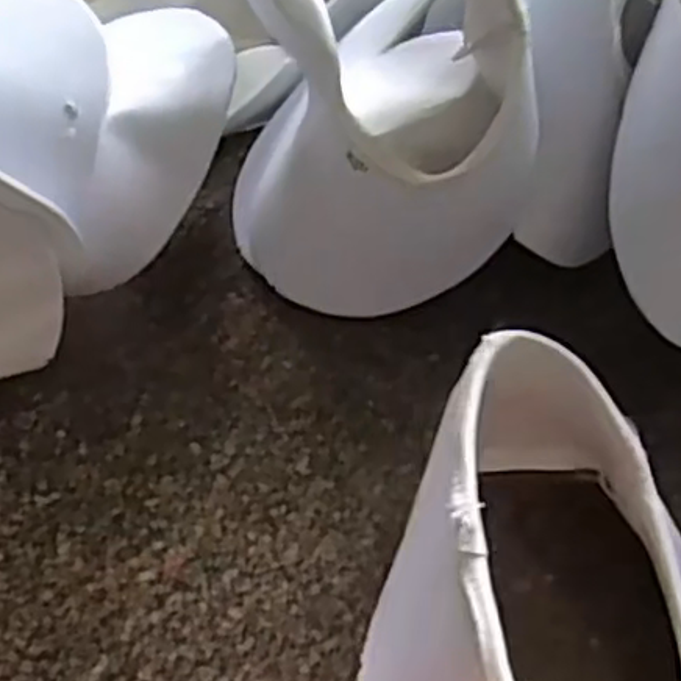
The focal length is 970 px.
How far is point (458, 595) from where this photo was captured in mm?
265

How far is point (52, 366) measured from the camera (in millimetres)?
374

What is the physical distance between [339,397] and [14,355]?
0.391 ft

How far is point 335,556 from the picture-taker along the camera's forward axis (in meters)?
0.338

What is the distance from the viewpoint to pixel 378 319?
0.387m

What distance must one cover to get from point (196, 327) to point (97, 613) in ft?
0.380

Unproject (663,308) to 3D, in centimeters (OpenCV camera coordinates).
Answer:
(11.8, -1.2, 35.1)

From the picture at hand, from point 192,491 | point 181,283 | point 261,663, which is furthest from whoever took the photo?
point 181,283

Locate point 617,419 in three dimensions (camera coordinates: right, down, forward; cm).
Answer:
(8.6, 2.5, 30.1)

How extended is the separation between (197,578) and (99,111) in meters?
0.164

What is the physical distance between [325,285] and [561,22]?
0.441 feet

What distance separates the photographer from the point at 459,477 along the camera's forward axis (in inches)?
10.80

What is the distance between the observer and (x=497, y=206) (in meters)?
0.369

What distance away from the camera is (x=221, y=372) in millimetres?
376

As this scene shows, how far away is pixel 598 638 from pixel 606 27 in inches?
8.60

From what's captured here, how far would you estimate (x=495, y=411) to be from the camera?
34.3 centimetres

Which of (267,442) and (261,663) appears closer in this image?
(261,663)

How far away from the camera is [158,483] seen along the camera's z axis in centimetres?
35.1

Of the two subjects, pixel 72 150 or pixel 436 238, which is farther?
pixel 436 238

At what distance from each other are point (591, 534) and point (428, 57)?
0.632 ft

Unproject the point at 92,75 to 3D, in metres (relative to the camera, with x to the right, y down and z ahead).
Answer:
(-0.088, -0.094, 0.342)

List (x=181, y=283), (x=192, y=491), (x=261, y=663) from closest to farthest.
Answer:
1. (x=261, y=663)
2. (x=192, y=491)
3. (x=181, y=283)

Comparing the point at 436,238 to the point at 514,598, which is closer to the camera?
the point at 514,598
